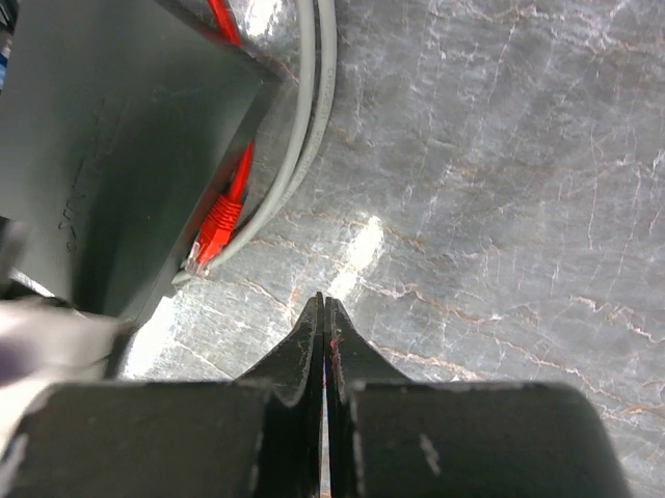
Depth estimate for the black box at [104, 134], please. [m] It's roughly 0.174 m from the lens.
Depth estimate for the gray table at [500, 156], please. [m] It's roughly 0.178 m from the lens.
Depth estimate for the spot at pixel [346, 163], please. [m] It's roughly 0.192 m from the lens.
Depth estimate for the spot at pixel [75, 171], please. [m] It's roughly 0.185 m from the lens.
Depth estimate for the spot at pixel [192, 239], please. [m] It's roughly 0.200 m from the lens.
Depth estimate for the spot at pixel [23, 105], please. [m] It's roughly 0.177 m from the lens.
